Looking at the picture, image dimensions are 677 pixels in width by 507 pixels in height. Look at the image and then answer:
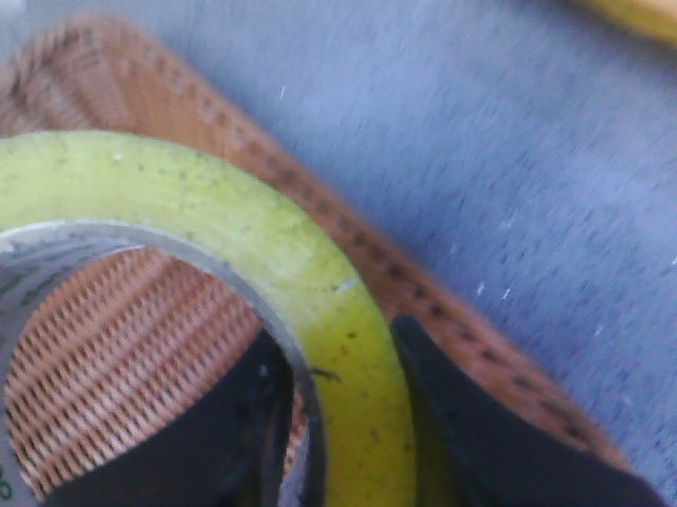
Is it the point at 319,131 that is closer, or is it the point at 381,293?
the point at 381,293

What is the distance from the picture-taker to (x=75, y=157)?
0.271 ft

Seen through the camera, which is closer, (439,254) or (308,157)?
(439,254)

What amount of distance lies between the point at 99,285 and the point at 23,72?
115 mm

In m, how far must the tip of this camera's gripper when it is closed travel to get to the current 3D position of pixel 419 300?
0.08

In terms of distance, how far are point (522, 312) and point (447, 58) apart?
0.15 metres

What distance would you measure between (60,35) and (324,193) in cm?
16.8

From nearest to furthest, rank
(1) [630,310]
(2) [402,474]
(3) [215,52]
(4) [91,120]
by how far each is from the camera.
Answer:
(2) [402,474] < (1) [630,310] < (4) [91,120] < (3) [215,52]

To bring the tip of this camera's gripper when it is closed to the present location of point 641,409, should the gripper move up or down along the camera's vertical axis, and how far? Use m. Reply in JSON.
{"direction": "down", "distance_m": 0.043}

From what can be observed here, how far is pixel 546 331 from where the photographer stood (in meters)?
0.24

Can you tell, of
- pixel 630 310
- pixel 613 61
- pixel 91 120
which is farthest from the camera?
pixel 91 120

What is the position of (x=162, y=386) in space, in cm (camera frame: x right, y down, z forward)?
(-8.4, 7.3, 24.9)

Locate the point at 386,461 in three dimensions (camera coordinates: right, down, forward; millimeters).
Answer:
(8, 37, 84)

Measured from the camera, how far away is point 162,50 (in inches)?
9.57

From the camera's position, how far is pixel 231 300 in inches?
10.13

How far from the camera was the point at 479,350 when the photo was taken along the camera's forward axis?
0.18 metres

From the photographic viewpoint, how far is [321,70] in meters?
0.31

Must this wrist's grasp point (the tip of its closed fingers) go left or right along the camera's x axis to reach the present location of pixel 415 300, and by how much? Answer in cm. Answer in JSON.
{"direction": "right", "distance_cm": 2.8}

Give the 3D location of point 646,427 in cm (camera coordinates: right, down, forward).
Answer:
(13.0, 8.3, 22.3)

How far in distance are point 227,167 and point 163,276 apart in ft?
0.64

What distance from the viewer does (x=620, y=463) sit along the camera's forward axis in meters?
0.17

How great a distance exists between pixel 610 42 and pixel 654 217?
99mm

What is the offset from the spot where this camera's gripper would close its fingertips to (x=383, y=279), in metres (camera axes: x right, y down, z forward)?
(0.017, -0.015, 0.081)

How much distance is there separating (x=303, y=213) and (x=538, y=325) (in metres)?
0.19

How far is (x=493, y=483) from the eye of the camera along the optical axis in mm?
54

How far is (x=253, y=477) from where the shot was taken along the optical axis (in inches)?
2.21
